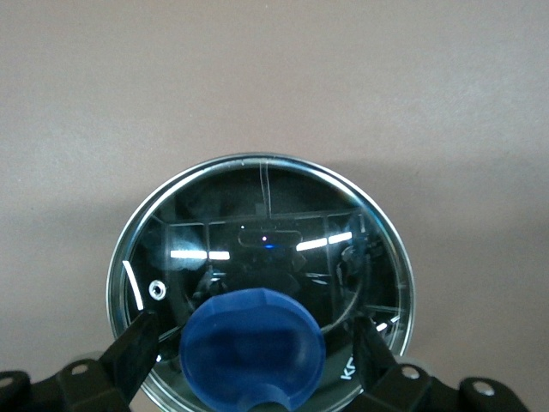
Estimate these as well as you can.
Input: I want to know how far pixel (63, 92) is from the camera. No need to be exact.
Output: 26 cm
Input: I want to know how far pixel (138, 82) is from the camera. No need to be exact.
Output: 26 cm
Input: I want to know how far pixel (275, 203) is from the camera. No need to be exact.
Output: 18 cm
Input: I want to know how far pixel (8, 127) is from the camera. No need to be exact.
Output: 27 cm
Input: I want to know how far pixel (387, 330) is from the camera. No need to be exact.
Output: 18 cm
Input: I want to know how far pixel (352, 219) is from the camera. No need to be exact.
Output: 18 cm
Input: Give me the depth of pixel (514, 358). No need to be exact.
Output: 27 cm
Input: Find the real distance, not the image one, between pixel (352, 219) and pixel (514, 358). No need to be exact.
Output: 21 cm
